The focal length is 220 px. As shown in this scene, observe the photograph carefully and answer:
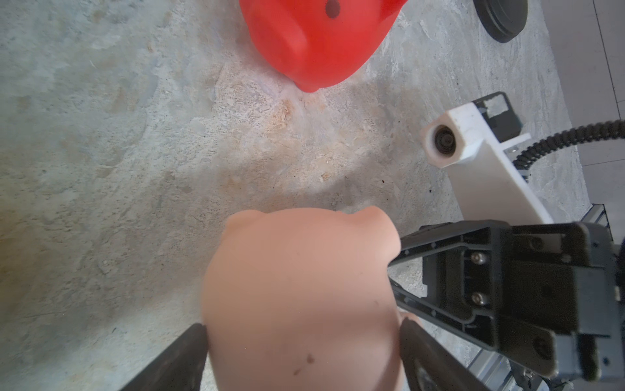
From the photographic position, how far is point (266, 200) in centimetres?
16.8

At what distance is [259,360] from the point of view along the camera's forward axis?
7.5 centimetres

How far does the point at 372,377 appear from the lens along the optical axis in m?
0.08

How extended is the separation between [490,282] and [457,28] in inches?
12.52

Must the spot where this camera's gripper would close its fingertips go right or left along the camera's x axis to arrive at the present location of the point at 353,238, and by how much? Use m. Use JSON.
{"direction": "right", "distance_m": 0.021}

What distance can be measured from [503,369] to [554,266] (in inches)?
10.57

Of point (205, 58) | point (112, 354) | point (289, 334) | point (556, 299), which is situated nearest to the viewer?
point (289, 334)

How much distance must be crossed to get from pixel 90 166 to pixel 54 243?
4.3 centimetres

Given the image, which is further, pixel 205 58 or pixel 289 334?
pixel 205 58

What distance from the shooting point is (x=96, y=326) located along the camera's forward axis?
124 mm

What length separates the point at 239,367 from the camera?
76mm

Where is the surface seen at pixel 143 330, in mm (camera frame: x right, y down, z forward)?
(-97, 71, 133)

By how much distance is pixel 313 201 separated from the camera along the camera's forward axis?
184mm

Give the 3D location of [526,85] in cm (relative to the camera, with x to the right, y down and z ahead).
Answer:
(36.0, -18.1, 35.2)

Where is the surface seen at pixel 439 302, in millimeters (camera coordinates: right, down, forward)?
(82, 55, 132)

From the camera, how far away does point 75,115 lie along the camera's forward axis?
0.13 metres

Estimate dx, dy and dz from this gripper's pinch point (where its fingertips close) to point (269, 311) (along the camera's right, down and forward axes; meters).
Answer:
(-0.012, -0.015, -0.017)

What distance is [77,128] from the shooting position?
0.13 meters

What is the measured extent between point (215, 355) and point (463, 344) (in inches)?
11.40

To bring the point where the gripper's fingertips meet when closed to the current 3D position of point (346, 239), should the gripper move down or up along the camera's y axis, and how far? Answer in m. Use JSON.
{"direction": "up", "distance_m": 0.037}

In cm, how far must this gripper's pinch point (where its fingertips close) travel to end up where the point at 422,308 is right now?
8.1

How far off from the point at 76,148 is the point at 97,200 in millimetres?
30

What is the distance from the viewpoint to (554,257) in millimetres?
109

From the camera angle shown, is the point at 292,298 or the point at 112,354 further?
the point at 112,354

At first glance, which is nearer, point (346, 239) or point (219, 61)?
point (346, 239)

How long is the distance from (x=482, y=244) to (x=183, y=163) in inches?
7.34

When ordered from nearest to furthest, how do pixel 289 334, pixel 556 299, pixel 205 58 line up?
pixel 289 334 < pixel 556 299 < pixel 205 58
